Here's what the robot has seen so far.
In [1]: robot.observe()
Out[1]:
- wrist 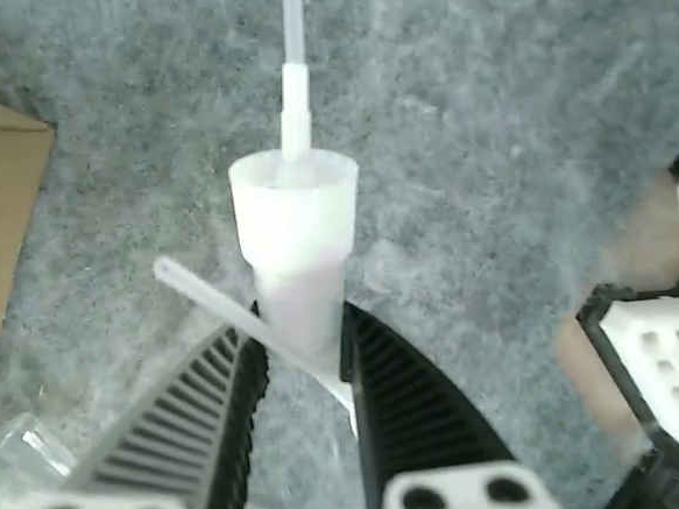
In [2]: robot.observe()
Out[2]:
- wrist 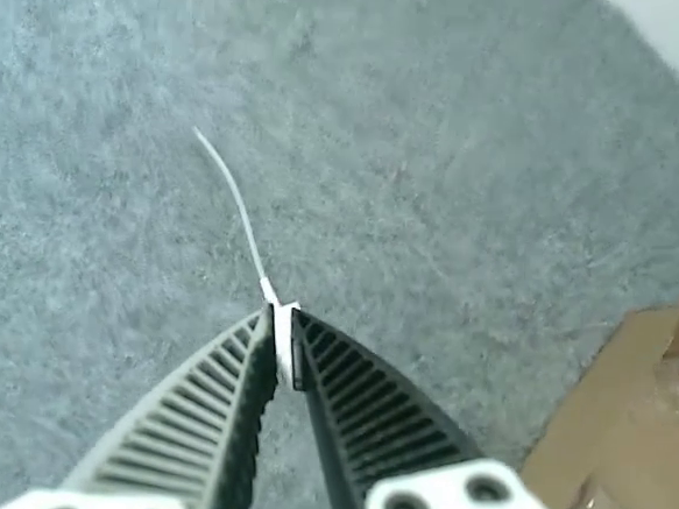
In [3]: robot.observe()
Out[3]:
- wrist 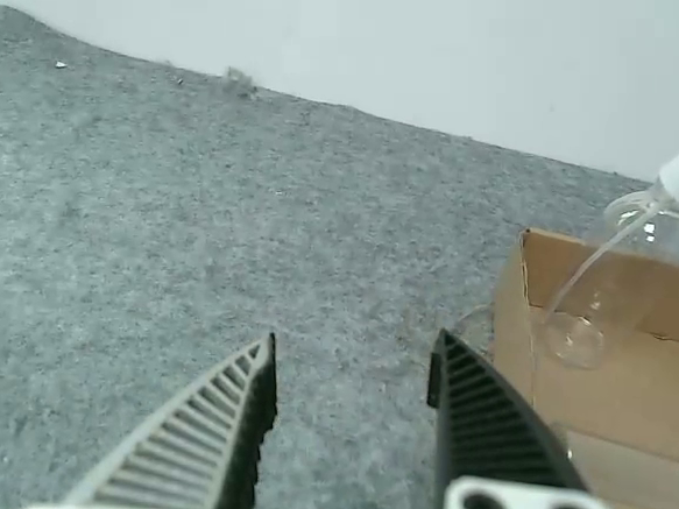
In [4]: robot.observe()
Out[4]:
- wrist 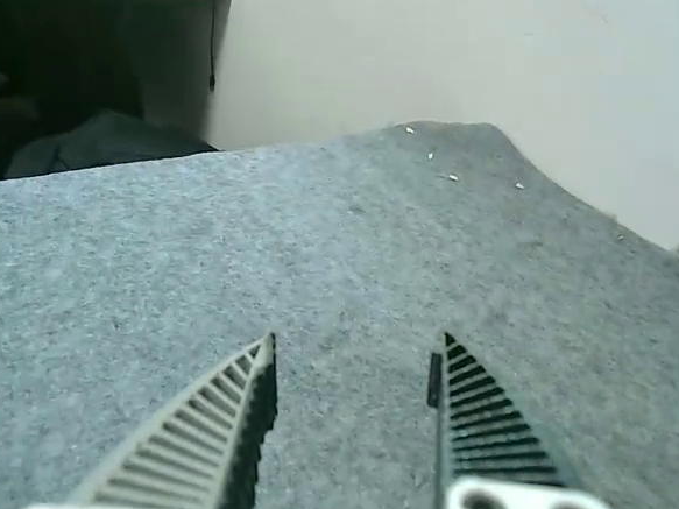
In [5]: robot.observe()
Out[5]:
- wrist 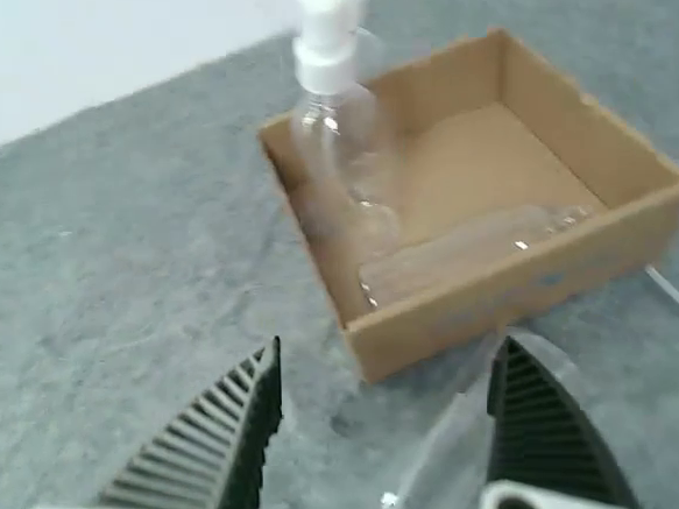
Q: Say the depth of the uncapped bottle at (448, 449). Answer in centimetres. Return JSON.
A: {"estimate_cm": 23.7}
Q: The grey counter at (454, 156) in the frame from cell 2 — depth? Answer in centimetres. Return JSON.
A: {"estimate_cm": 35.2}
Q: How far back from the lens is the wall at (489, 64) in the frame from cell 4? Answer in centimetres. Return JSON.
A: {"estimate_cm": 52.0}
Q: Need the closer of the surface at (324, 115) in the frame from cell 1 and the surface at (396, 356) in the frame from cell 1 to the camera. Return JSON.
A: {"estimate": "surface at (396, 356) in the frame from cell 1"}
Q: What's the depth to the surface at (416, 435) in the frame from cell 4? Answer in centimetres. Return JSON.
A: {"estimate_cm": 24.3}
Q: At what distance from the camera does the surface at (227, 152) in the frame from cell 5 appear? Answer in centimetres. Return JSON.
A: {"estimate_cm": 40.4}
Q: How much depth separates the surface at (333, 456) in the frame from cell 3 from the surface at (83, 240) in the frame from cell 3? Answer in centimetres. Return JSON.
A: {"estimate_cm": 7.2}
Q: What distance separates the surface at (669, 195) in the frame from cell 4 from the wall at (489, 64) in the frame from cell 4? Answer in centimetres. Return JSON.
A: {"estimate_cm": 20.4}
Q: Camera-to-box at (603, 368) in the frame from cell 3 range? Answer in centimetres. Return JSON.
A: {"estimate_cm": 31.3}
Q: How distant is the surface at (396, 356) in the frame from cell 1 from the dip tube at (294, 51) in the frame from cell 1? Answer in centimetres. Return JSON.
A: {"estimate_cm": 9.0}
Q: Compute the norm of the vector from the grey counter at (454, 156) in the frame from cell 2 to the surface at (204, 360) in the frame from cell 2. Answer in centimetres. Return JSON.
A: {"estimate_cm": 27.8}
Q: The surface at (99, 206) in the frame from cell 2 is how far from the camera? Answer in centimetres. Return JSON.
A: {"estimate_cm": 29.3}
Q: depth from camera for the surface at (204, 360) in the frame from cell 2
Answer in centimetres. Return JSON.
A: {"estimate_cm": 11.1}
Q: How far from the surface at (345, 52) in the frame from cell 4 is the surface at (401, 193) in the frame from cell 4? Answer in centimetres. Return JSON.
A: {"estimate_cm": 30.7}
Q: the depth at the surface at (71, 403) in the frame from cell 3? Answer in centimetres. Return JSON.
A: {"estimate_cm": 24.3}
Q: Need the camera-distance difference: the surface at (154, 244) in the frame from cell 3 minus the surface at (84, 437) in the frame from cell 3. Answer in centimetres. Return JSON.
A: {"estimate_cm": 8.5}
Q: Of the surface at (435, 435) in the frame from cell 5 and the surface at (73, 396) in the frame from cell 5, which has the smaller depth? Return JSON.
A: {"estimate": "surface at (435, 435) in the frame from cell 5"}
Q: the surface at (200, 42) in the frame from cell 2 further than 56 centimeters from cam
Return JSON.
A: {"estimate": false}
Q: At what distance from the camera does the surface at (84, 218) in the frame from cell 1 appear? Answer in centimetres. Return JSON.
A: {"estimate_cm": 16.3}
